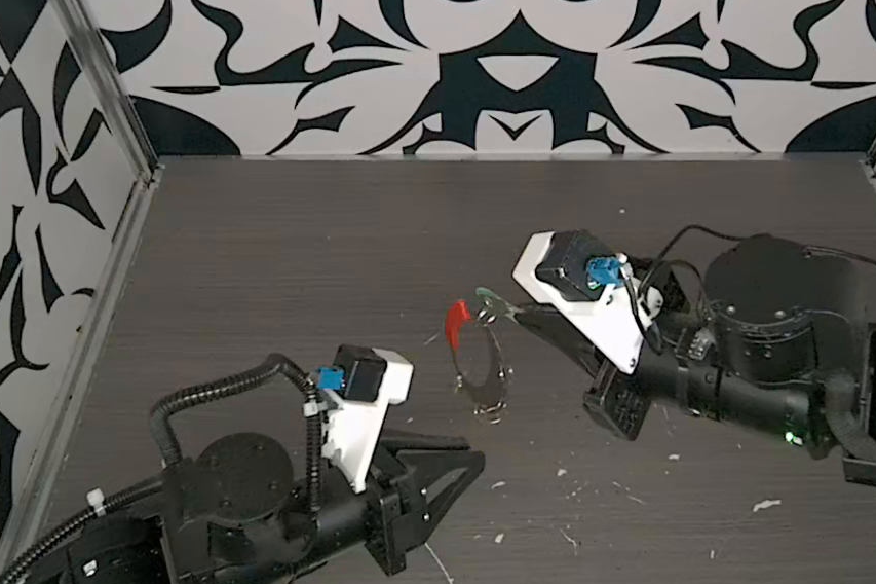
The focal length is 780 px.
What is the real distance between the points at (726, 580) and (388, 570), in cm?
47.6
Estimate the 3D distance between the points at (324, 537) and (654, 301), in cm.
26.5
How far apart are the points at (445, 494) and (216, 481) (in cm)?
18.7
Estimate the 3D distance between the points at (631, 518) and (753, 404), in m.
0.512
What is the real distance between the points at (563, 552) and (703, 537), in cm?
15.6
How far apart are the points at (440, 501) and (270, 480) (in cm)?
16.0
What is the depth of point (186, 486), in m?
0.434
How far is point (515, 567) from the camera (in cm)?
83.9
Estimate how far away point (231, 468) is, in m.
0.447
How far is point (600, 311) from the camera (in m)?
0.413
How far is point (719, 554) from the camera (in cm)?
84.6
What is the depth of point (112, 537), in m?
0.474
